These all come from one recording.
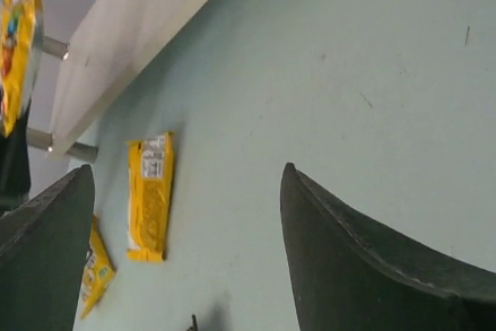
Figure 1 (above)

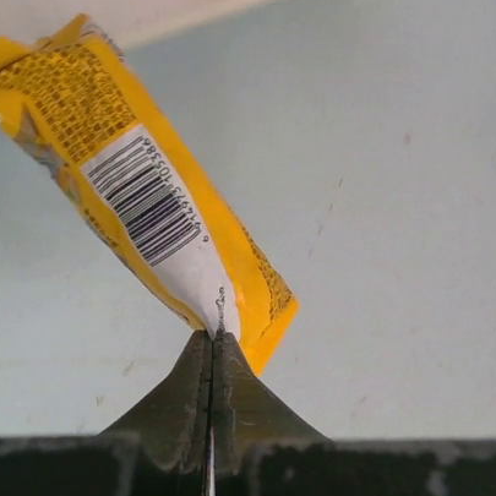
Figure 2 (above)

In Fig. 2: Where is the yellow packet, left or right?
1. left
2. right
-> 1
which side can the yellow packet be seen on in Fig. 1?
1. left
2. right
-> 1
